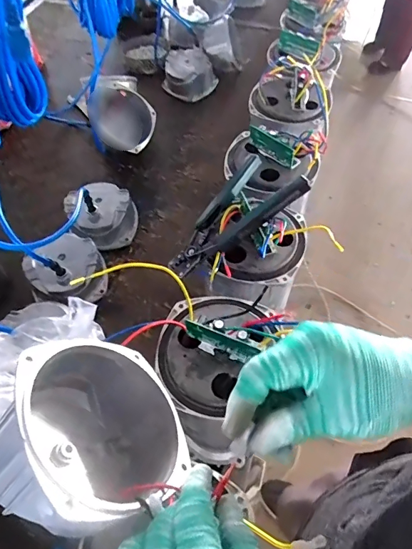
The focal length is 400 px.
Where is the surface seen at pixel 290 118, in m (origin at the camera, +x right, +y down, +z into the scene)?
(0.137, -0.252, 0.654)

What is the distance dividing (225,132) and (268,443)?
0.882 m

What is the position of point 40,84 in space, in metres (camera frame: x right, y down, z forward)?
(-0.229, -0.262, 0.557)

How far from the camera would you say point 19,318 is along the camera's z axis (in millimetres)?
632

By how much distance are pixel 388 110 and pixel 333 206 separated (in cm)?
106.8

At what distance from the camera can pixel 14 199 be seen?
0.904 metres

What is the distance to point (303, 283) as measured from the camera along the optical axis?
168.2cm

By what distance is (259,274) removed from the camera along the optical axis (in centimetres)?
47.7

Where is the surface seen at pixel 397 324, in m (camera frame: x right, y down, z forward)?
(0.754, 0.195, 1.591)

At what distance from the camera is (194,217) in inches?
34.42

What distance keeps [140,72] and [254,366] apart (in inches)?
43.32

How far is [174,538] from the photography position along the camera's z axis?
230 mm

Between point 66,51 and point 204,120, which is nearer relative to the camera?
point 204,120

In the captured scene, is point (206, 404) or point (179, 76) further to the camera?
point (179, 76)

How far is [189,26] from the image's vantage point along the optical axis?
1.052 meters

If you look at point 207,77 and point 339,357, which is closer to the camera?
point 339,357

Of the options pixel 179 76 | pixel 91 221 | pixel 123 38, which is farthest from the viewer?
pixel 123 38

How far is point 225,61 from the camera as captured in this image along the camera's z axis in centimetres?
110.5

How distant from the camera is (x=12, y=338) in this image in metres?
0.534

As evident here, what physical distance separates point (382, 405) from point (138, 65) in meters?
1.137

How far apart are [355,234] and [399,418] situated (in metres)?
1.750

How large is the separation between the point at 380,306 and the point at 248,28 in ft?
3.863

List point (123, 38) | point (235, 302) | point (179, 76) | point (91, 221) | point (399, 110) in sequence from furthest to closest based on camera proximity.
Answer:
point (399, 110), point (123, 38), point (179, 76), point (91, 221), point (235, 302)
